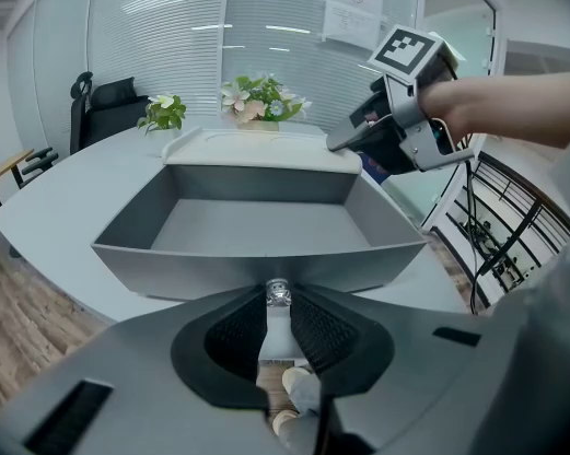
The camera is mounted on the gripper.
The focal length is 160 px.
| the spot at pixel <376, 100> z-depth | 14.3 cm. |
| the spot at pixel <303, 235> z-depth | 18.1 cm. |
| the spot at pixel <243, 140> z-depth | 22.2 cm. |
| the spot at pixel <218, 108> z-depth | 75.4 cm. |
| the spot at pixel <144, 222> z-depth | 12.9 cm. |
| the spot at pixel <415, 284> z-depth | 16.1 cm. |
